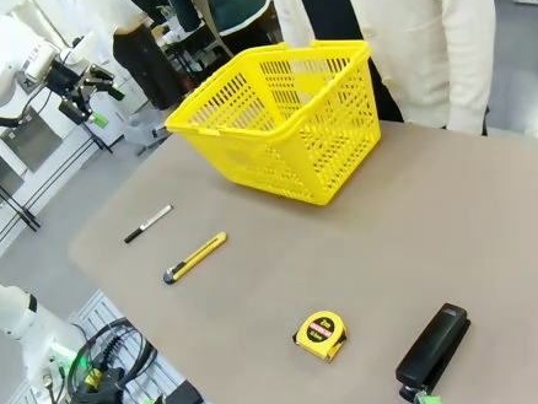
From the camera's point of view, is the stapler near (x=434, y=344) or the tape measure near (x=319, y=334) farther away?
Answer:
tape measure
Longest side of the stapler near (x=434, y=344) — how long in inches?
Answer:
4.7
